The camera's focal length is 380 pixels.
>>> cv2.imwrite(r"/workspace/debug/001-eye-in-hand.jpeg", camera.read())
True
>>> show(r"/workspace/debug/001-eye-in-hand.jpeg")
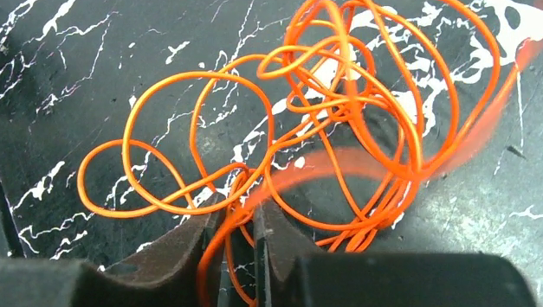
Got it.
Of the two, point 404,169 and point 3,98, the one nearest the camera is point 404,169.
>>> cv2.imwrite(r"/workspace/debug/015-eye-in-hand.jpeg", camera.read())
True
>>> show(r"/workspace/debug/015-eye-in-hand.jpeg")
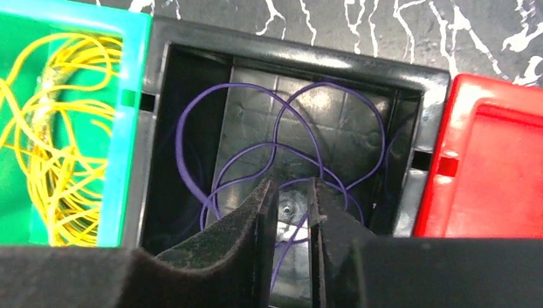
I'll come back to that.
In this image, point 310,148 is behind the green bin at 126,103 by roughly 6 centimeters.
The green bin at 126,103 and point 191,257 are 11 centimeters apart.
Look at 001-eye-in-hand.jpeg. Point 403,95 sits 15 centimeters from the camera.
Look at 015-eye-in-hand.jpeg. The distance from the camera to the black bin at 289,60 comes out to 15 centimeters.
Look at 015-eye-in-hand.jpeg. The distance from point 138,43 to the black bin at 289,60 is 6 centimeters.
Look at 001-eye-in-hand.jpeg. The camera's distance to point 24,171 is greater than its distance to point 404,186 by 7 centimeters.
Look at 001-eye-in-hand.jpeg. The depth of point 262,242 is 9 centimeters.
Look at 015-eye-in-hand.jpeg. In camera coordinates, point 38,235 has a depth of 27 centimeters.
